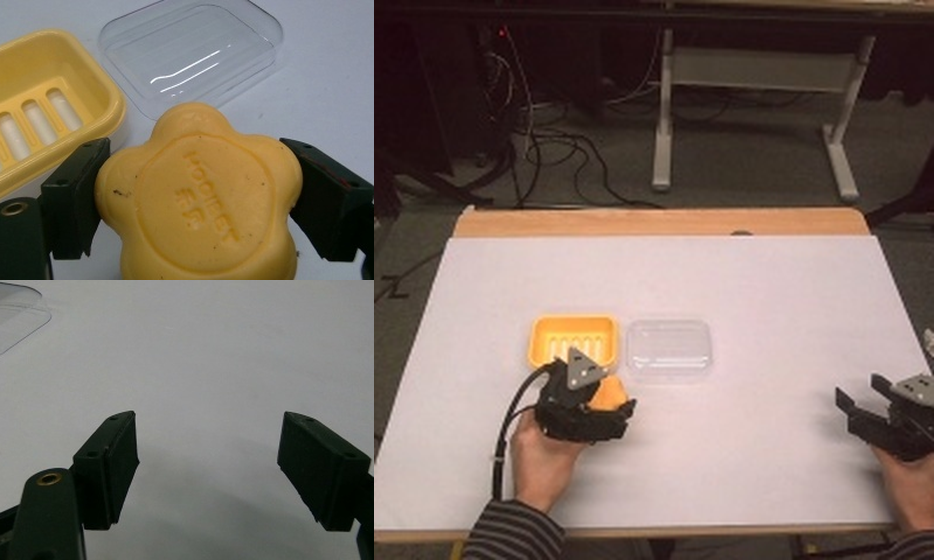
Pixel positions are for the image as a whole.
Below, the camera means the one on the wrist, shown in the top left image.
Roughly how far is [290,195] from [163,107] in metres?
0.12

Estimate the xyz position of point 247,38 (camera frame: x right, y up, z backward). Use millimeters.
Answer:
(52, 90, -226)

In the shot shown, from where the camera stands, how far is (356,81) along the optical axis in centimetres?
21.0

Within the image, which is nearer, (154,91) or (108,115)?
(108,115)

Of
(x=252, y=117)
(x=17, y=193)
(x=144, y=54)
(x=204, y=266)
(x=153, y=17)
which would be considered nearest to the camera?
(x=204, y=266)

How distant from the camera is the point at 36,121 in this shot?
0.518 ft

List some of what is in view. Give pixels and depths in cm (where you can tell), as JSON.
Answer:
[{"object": "yellow flower-shaped soap", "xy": [199, 202], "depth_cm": 6.6}, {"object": "white table", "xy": [353, 75], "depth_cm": 21.3}, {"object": "clear lid", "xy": [195, 49]}]

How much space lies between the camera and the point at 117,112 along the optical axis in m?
0.13

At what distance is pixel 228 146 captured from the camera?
0.07m

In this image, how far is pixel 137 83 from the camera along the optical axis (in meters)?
0.19

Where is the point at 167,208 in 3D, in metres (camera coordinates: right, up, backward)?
(-0.005, -0.018, -0.065)

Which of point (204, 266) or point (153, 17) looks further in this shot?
point (153, 17)

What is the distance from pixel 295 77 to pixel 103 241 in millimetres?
182

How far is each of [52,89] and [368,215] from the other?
0.595 ft

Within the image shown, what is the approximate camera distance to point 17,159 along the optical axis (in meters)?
0.14

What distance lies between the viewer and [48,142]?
5.97 inches

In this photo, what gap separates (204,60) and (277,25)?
8.4cm

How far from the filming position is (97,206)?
7.4cm
